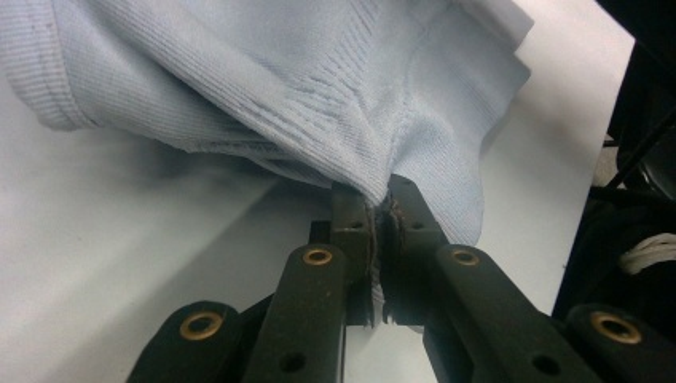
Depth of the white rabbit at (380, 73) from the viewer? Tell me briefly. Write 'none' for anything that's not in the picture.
none

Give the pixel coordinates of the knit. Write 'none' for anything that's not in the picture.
(319, 88)

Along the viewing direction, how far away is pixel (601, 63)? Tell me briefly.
12.3 in from the camera.

